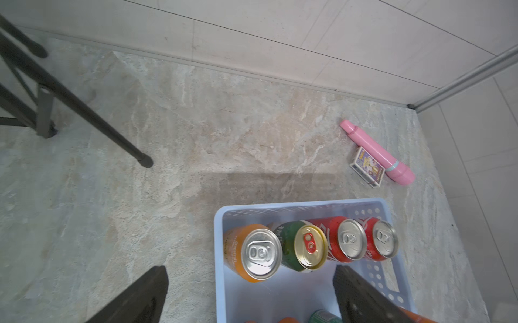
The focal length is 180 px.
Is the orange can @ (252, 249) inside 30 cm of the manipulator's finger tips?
yes
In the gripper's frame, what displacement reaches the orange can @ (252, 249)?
0.1 cm right; 8.7 cm down; 8.8 cm forward
